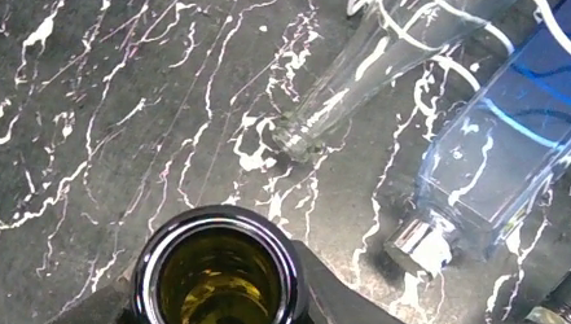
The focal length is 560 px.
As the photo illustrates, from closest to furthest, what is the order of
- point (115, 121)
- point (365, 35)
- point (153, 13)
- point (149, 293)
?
point (149, 293)
point (365, 35)
point (115, 121)
point (153, 13)

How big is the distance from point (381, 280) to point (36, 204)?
241mm

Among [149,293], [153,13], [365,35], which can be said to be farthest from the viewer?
[153,13]

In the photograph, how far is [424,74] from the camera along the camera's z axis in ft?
1.368

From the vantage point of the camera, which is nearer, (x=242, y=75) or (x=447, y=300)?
(x=447, y=300)

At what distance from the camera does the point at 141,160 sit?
390 millimetres

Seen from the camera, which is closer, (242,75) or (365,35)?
(365,35)

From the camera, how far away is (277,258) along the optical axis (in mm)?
109

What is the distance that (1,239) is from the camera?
37.0cm

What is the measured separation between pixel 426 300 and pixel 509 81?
0.477 feet

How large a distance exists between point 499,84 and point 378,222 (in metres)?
0.114

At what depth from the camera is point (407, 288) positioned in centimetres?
37.3

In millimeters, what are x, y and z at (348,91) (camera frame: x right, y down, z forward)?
(38, -43, 352)

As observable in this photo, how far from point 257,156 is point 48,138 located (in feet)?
0.496

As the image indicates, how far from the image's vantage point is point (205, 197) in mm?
384

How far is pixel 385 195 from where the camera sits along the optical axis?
390mm

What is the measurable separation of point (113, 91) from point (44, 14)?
8.7 cm

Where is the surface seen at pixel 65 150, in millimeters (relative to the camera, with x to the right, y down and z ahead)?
(-158, -8, 389)

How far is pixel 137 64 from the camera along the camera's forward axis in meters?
0.411

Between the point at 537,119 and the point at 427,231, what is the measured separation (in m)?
0.092

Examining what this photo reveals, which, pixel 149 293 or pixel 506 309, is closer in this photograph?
pixel 149 293

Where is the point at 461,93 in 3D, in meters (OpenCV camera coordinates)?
(0.124, -0.048, 0.414)

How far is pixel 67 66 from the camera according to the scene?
408 mm
